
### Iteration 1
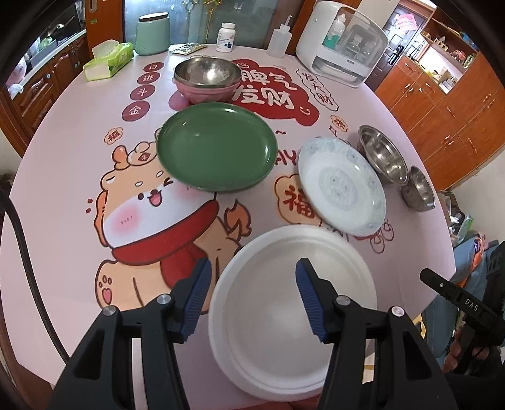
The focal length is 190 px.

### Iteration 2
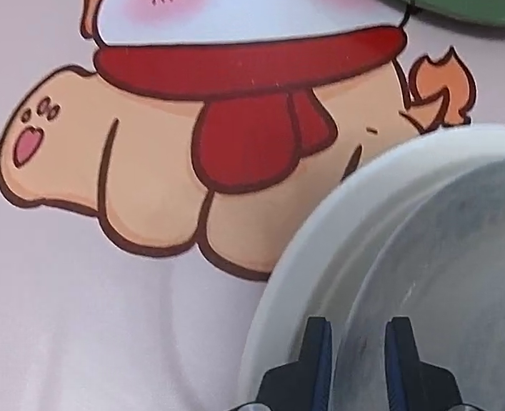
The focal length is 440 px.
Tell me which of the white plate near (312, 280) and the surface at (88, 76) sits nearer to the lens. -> The white plate near (312, 280).
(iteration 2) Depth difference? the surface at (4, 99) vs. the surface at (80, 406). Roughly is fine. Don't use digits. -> Four centimetres.
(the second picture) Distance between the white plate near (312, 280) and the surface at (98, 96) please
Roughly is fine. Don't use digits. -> Twelve centimetres.
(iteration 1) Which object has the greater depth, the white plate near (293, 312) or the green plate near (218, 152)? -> The green plate.
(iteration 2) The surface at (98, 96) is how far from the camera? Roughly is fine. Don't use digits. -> Eighteen centimetres.
